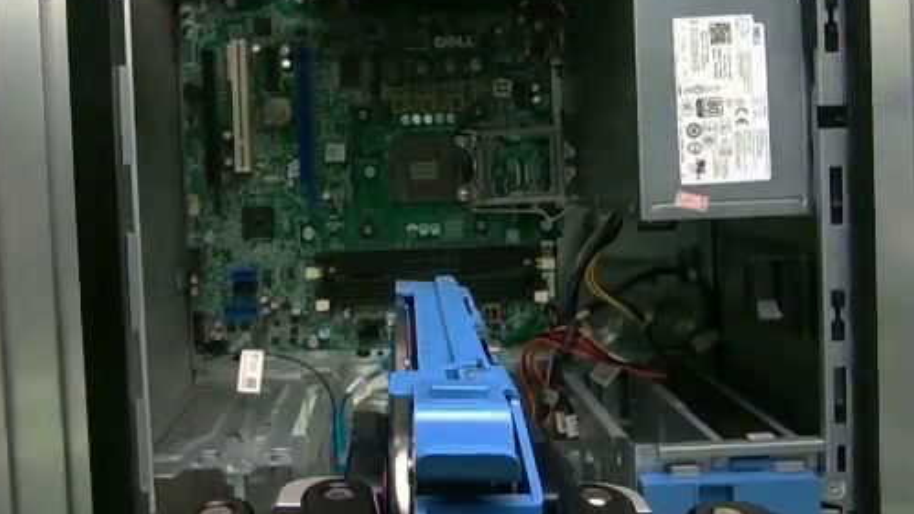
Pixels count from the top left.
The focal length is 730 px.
If you stretched a string from the motherboard near <378, 150> straight to the white label near <720, 50>, how long would it be? Round it.
9in
What would a ruler say the white label near <720, 50> is, lengthwise? Round it.
Best guess, 3in.
Give me the depth of the motherboard. Round it.
It's about 19in away.
Where along the depth axis is the white label near <720, 50>, counting from the camera? Round it.
About 13in.
